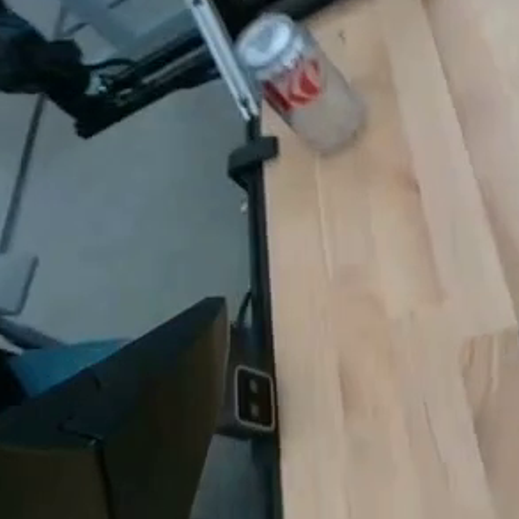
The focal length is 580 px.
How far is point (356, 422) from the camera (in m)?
0.41
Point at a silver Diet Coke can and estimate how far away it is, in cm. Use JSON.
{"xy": [307, 91], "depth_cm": 47.6}
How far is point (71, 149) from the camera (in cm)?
244.4
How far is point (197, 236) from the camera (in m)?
1.80
